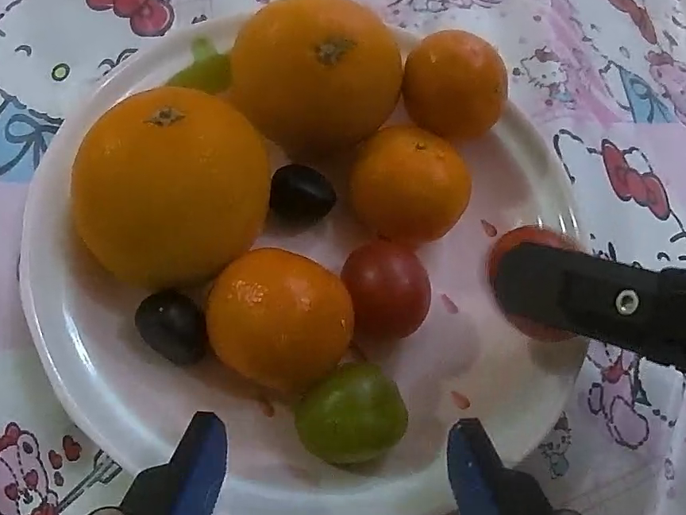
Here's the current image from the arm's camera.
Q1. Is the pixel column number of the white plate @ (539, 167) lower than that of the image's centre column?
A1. no

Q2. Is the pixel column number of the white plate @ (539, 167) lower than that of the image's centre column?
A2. no

